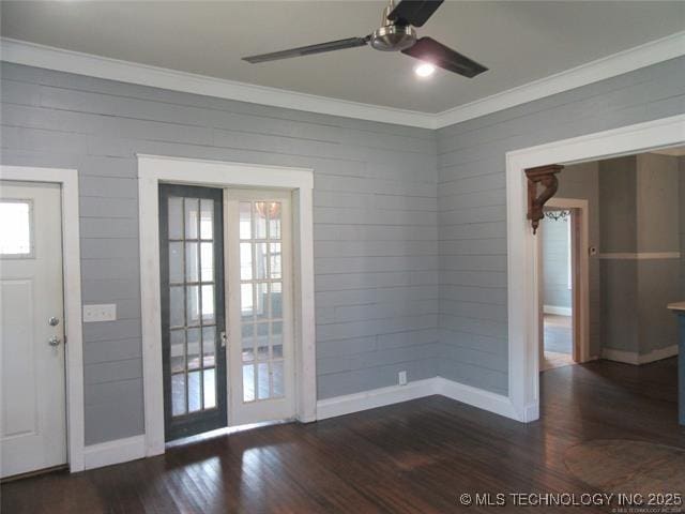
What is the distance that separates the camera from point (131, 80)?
3471 mm

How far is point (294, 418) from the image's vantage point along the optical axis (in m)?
4.27

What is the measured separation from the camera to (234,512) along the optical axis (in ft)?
9.14

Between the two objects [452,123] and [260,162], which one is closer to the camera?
[260,162]

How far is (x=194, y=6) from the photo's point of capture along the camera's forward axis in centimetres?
264

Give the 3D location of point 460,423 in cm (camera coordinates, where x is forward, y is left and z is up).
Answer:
(414, -103, -146)

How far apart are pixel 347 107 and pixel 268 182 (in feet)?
3.50

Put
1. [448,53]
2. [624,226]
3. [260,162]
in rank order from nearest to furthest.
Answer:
1. [448,53]
2. [260,162]
3. [624,226]

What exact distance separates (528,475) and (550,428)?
94cm

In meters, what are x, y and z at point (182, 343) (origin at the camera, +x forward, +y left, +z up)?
(3.81, 1.29, -0.69)

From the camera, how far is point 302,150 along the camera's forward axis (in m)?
4.21

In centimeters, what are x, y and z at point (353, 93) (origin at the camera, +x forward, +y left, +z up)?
(414, -10, 142)

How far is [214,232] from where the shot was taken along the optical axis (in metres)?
3.95

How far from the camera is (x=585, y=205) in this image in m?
6.28

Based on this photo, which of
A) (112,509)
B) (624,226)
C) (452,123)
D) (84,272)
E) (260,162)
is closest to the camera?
(112,509)

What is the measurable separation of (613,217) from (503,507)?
488 cm

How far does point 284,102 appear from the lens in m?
4.08

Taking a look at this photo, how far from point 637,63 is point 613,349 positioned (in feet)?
14.0

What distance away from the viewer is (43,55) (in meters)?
3.16

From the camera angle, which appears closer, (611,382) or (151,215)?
(151,215)

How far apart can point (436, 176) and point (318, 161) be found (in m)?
1.37

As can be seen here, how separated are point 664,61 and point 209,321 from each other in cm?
383

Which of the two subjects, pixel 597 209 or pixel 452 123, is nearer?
pixel 452 123
